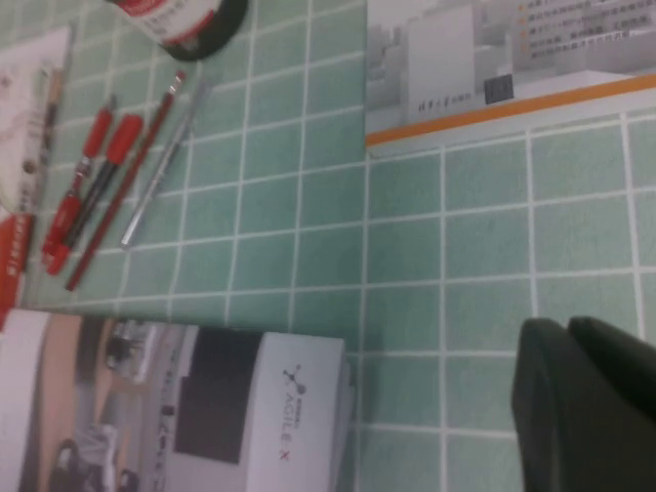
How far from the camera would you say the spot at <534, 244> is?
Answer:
13.0 inches.
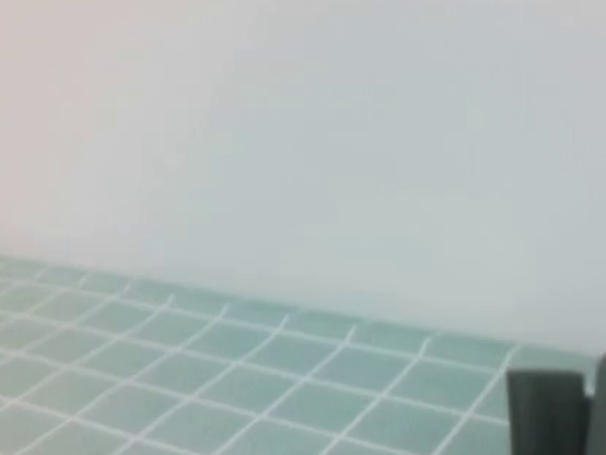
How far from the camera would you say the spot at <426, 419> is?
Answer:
17.2 inches.
